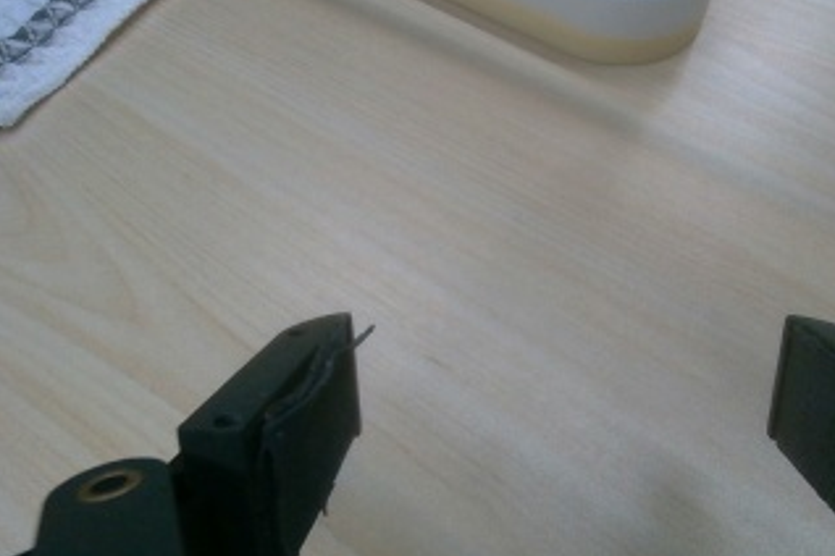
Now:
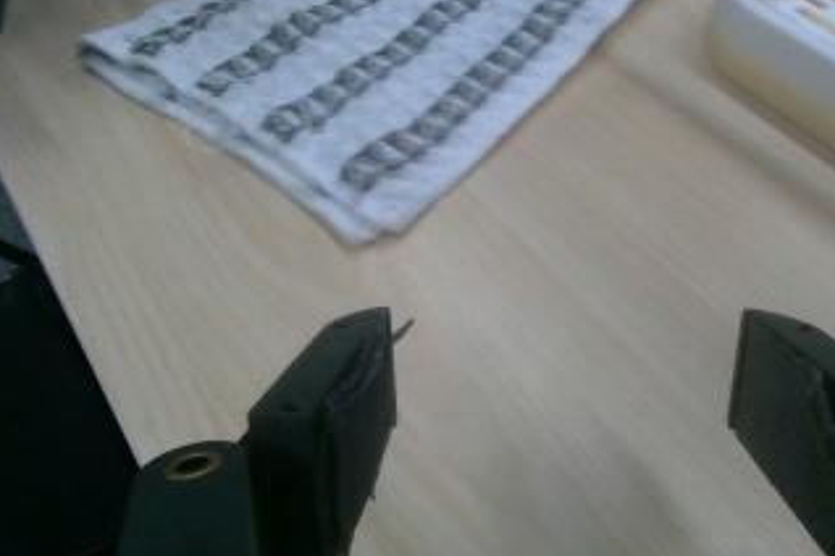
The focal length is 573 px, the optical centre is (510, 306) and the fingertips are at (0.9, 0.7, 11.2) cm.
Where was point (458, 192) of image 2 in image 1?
[72, 85]
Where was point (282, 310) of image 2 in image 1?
out of view
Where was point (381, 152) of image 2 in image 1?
out of view
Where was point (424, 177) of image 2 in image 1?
[29, 75]
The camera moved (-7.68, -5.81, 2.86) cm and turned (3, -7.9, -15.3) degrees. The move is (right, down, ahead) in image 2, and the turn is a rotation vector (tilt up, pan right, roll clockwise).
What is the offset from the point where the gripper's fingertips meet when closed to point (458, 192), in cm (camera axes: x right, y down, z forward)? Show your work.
Match in image 1: (72, 85)
Lens distortion: small
Without the rotation = (72, 85) rotated by (-3, 7.9, 15.3) degrees = (253, 48)
Shift in x = 253 - 458 = -205 px
Pixels from centre = 253 - 510 = -257 px
Depth = (focal length * move right - pixels from centre * move ahead) / shift = (573 * (-7.68) - (-257) * 2.86) / (-205) = (-4400.64 - (-735.02)) / (-205) = -3665.62 / (-205) = 17.9 cm
Right of the camera = (x - centre x) * depth / focal length = (458 - 510) * 17.9 / 573 = -1.6 cm
Down from the camera = (y - centre y) * depth / focal length = (192 - 306) * 17.9 / 573 = -3.6 cm
Offset = (right, down, depth) - fingertips = (-1.6, -3.6, 17.9) - (0.9, 0.7, 11.2) = (-2.5, -4.3, 6.7) cm
Between the fingers? no
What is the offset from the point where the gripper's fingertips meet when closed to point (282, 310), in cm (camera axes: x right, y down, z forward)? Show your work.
Match in image 1: out of view, so can't triangulate
Depth by eye ≈ 15.1 cm
Right of the camera = (x - centre x) * depth / focal length = (282 - 510) * 15.1 / 573 = -6.0 cm
Down from the camera = (y - centre y) * depth / focal length = (310 - 306) * 15.1 / 573 = 0.1 cm
Offset = (right, down, depth) - fingertips = (-6.0, 0.1, 15.1) - (0.9, 0.7, 11.2) = (-6.9, -0.6, 3.9) cm
Between the fingers? no
